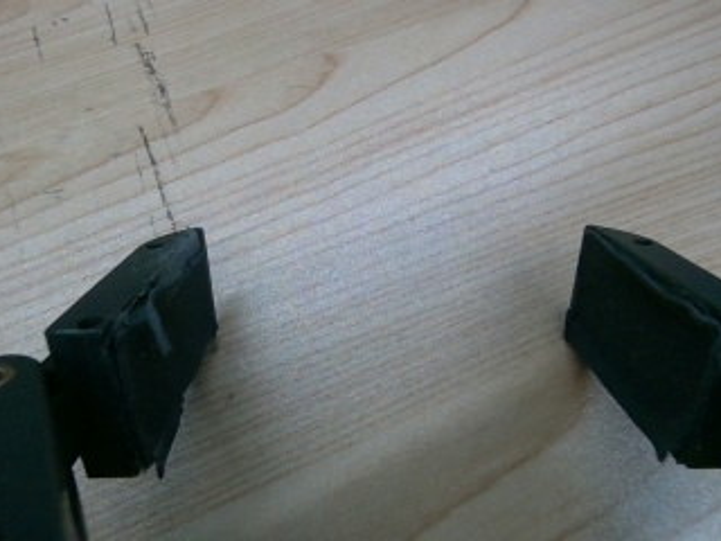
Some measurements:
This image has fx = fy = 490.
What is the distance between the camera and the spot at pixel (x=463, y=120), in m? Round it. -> about 0.13 m
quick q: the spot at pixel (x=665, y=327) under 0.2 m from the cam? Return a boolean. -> true
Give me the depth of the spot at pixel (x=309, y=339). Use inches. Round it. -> about 4 in
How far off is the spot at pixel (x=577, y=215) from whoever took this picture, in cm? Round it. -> about 12 cm
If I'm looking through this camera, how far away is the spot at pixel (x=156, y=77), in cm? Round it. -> about 13 cm
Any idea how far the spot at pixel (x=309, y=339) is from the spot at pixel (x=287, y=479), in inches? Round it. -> about 1 in
